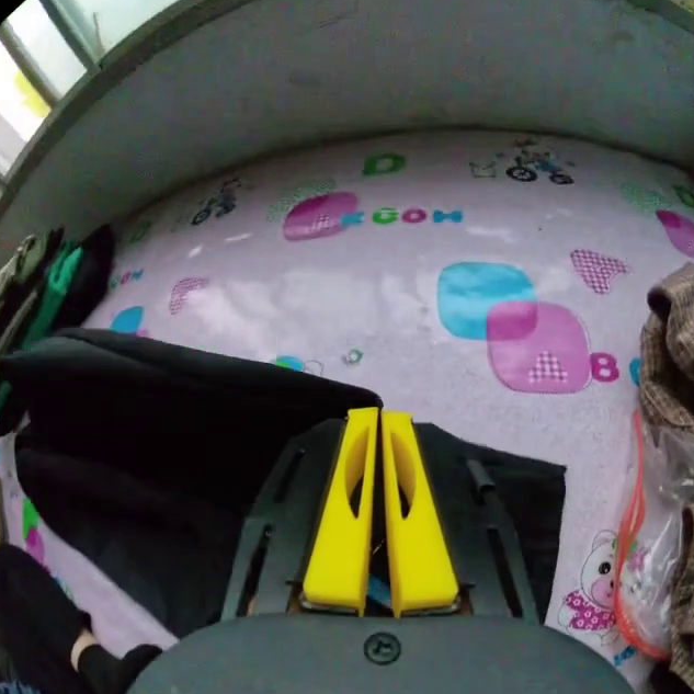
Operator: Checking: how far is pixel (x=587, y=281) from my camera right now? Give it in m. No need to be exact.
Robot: The camera is 0.34m from pixel (x=587, y=281).
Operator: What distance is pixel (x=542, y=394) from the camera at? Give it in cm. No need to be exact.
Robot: About 29cm.
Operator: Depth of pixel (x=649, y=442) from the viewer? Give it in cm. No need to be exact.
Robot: Approximately 20cm.
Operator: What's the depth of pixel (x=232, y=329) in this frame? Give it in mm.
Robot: Around 449mm.
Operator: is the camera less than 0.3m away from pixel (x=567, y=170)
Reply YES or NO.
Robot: NO
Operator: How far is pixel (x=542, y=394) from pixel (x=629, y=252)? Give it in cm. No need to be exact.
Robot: That's roughly 31cm.
